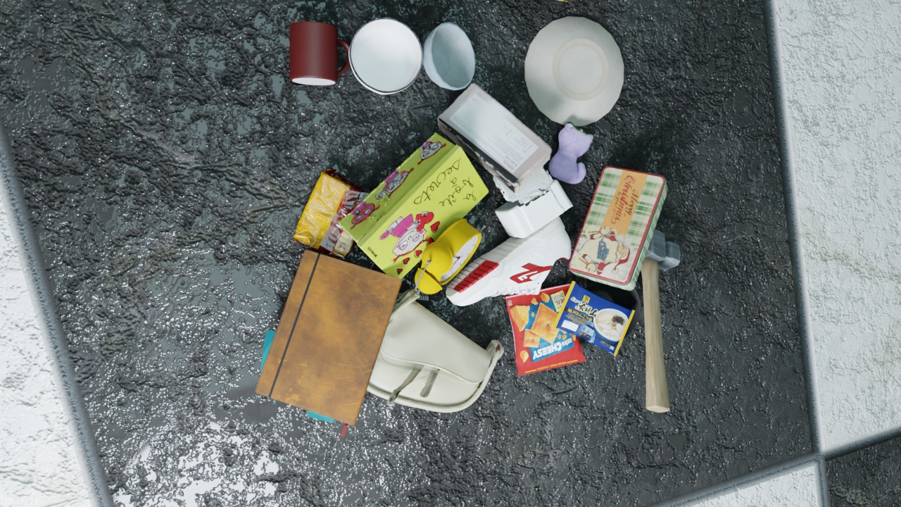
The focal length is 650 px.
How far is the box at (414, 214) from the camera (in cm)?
103.6
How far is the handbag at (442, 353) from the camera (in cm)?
105.9
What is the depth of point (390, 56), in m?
0.998
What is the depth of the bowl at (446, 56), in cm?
105.4
